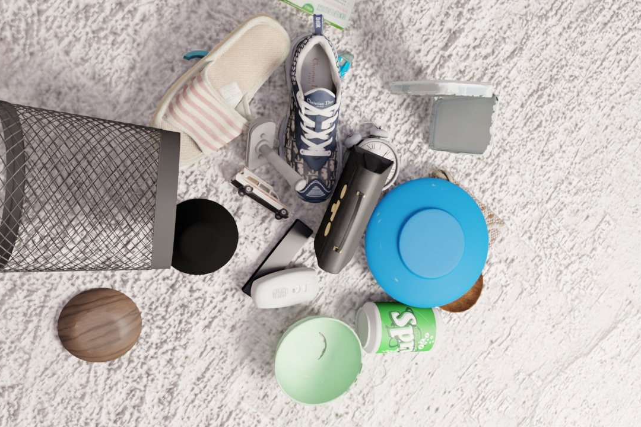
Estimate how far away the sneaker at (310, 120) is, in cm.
81.4
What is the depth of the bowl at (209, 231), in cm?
84.2
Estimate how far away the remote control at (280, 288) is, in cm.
89.9
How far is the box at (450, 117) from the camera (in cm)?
85.2
